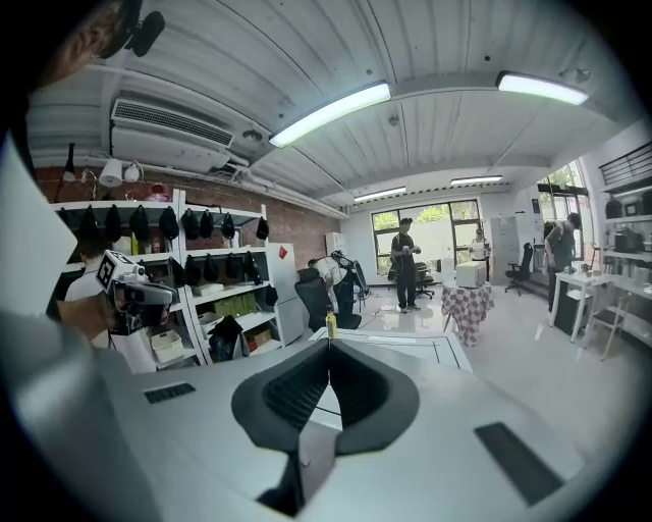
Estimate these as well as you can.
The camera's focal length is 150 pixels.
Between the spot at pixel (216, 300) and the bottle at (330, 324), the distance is 1.5 m.
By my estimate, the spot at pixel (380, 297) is 4.2 m from the camera.
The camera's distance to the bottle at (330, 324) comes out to 0.9 m.
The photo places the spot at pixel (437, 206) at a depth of 4.4 m.
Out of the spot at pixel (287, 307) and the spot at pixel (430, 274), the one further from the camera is the spot at pixel (430, 274).
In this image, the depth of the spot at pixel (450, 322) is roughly 2.1 m.
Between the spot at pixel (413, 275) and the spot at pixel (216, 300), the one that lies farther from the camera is the spot at pixel (413, 275).
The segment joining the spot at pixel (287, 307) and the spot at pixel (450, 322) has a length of 2.7 m.
